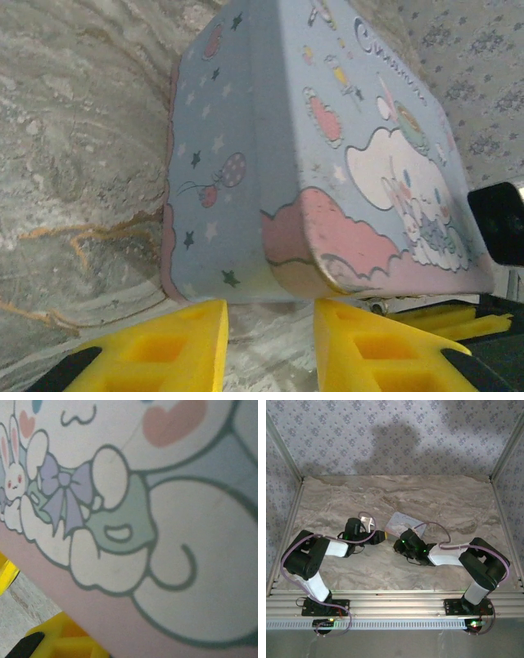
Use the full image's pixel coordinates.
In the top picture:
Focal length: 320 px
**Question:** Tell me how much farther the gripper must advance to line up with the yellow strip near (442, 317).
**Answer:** 1.7 in

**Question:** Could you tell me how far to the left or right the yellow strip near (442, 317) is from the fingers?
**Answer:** 3.2 in to the right

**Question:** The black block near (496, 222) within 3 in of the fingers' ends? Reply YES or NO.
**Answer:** NO

